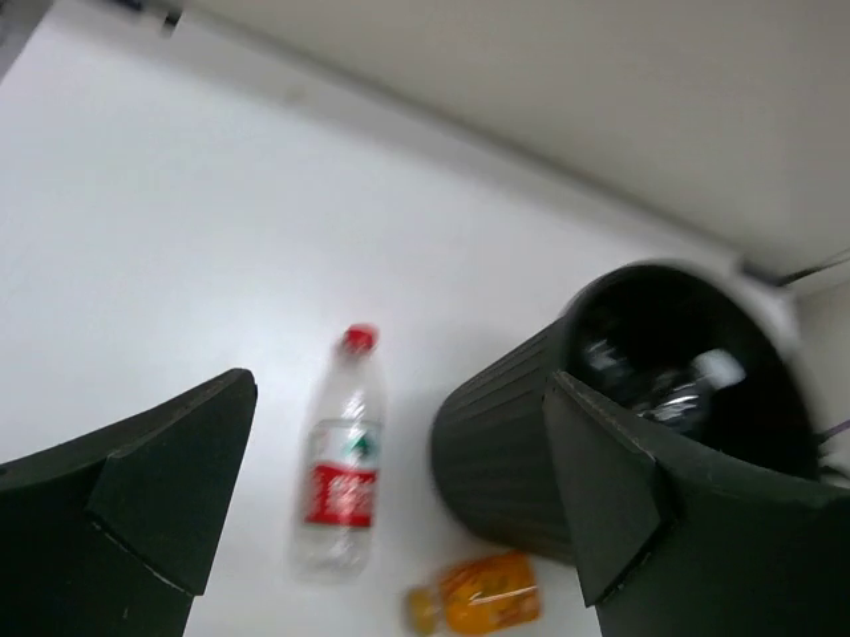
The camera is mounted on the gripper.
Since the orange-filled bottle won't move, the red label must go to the right in the image to meet it.
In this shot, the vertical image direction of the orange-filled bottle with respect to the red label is down.
